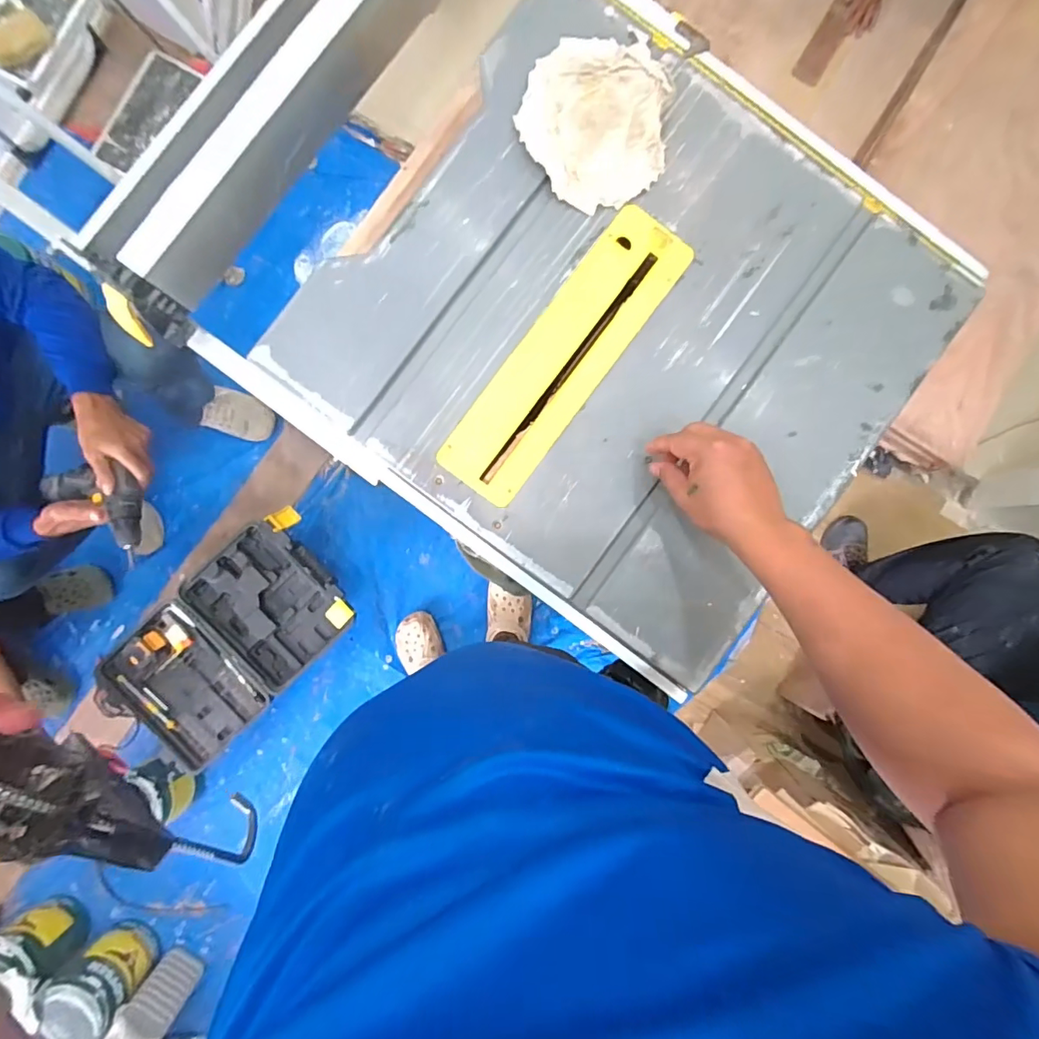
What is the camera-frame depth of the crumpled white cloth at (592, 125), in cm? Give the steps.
Edges: (590, 38), (590, 215)
True size across the view ≈ 18.7 cm
Apparent size = 215 − 38 = 177 px
Focal length ≈ 520 px
Distance = focal length × true size ÷ apparent size = 520 × 18.7 ÷ 177 = 54.9 cm
